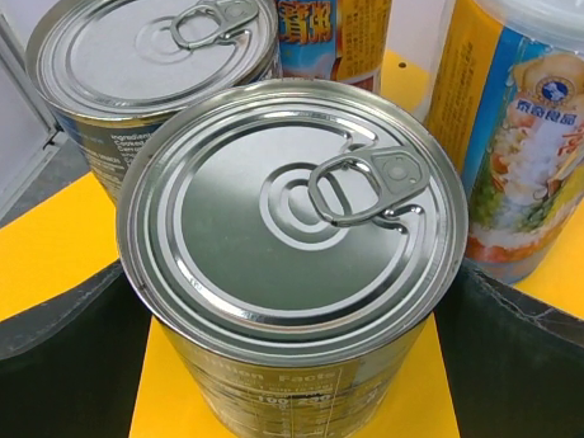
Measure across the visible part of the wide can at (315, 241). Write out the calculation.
True size ≈ 7.9 cm
Opposite edges: (169, 335), (446, 158)
Size in pixels = √((446 - 169)² + (335 - 158)²) = 329 px
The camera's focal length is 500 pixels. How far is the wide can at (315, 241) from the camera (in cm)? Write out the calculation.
Distance = focal length · true size / size in pixels = 500 · 7.9 / 329 = 12.0 cm
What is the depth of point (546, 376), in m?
0.08
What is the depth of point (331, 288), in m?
0.11
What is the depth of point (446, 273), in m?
0.11
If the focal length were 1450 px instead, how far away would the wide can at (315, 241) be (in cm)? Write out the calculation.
Distance = focal length · true size / size in pixels = 1450 · 7.9 / 329 = 34.8 cm
